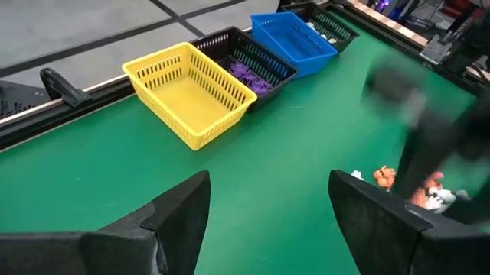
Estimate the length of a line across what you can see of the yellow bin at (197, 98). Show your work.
Actual size ≈ 10.8 cm
Opposite edges: (158, 116), (212, 60)
Size in the image = sqrt((212 - 158)^2 + (116 - 60)^2) = 78 px
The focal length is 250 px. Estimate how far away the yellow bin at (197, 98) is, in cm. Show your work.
Distance = focal length * actual size / size in the image = 250 * 10.8 / 78 = 34.6 cm
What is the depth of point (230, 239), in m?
0.271
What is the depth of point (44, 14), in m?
1.604
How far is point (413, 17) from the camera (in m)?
2.635
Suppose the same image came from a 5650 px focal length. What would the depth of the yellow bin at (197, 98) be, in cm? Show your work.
Distance = focal length * actual size / size in the image = 5650 * 10.8 / 78 = 782.3 cm
